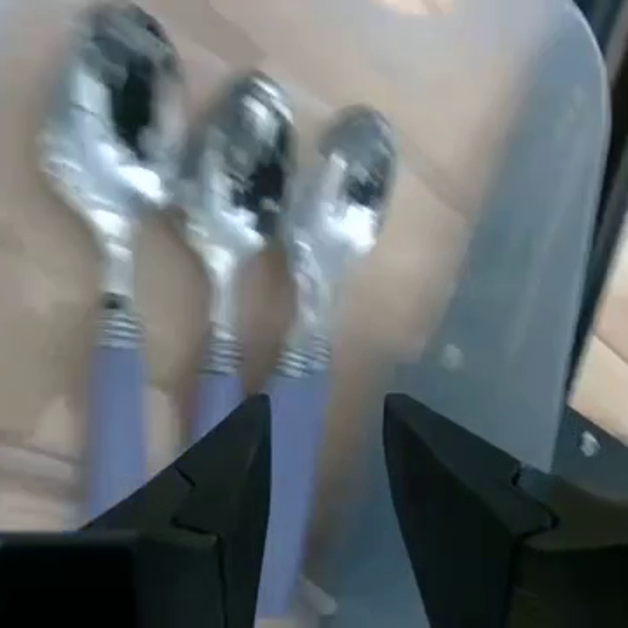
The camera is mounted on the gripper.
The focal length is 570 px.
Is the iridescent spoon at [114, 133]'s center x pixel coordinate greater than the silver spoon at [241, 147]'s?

no

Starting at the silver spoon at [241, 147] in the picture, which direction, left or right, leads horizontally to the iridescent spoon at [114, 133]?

left

